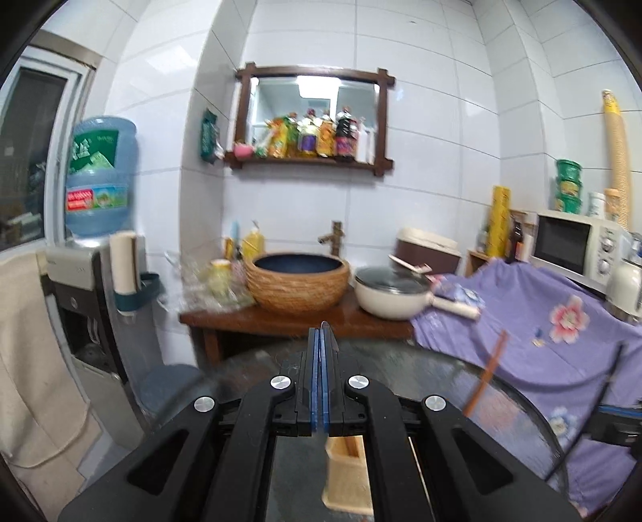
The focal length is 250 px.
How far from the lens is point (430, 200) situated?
111.1cm

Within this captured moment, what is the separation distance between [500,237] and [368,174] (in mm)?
724

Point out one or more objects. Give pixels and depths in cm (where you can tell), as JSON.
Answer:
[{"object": "purple floral cloth", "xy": [542, 321]}, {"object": "woven basin", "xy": [297, 281], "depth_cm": 74.2}, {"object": "lidded pan", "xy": [395, 289], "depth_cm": 75.5}]

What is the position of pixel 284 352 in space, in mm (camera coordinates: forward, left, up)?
(601, 93, -209)

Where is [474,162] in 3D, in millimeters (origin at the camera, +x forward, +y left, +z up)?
(1055, -839, 583)

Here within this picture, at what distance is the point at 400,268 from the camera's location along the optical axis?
0.990 m

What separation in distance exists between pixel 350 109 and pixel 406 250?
722 mm

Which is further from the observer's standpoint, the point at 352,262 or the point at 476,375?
the point at 352,262

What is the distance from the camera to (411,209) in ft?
3.681

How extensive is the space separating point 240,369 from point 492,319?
2.583ft

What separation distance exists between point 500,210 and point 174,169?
138.9cm

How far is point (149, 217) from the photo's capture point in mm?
704

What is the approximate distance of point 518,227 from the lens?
2.729 feet

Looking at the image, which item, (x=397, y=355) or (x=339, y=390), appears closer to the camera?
(x=339, y=390)

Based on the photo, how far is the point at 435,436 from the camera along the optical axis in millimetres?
50

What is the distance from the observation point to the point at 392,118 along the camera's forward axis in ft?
3.290

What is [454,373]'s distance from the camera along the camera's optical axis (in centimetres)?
51.2

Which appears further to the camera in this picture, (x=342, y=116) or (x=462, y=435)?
(x=342, y=116)
